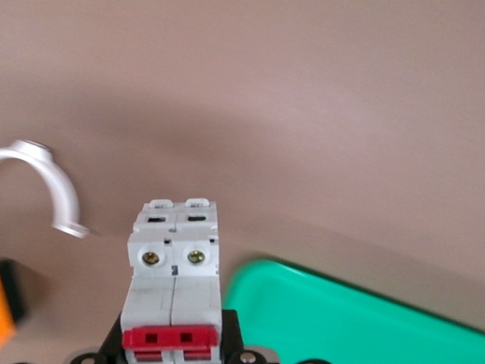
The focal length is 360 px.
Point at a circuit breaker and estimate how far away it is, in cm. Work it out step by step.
Position in the image: (175, 327)
Opposite edges: (125, 301), (219, 300)
Size in pixels = sqrt((219 - 125)^2 + (301 - 300)^2) = 94 px
Real size ≈ 3.5 cm
Depth = focal length * real size / size in pixels = 360 * 3.5 / 94 = 13.4 cm
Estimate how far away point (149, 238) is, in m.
0.145
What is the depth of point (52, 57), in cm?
35.6
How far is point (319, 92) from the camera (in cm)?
33.3
